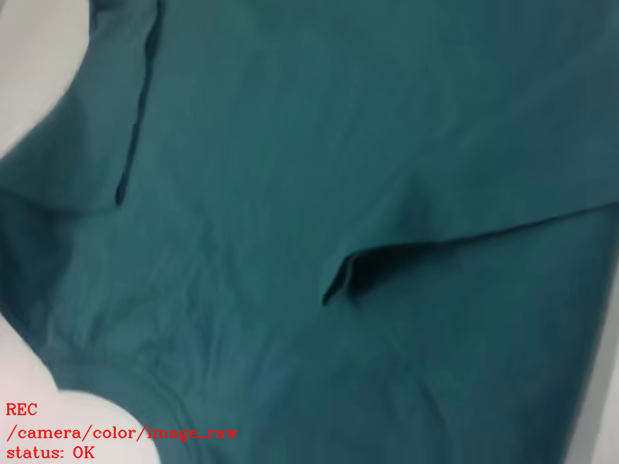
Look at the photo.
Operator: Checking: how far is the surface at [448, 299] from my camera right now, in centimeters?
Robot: The depth is 24.6 cm.
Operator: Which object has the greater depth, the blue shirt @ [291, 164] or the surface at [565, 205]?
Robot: Farther: the blue shirt @ [291, 164]
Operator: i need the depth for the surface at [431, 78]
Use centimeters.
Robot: I'd estimate 29.4 cm.
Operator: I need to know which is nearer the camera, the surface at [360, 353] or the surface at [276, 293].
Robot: The closer one is the surface at [360, 353].
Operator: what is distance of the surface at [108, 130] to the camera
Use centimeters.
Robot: Roughly 47.2 cm.
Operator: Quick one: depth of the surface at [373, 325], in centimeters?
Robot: I'd estimate 26.5 cm.
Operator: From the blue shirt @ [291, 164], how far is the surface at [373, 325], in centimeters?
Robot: About 11.5 cm apart.
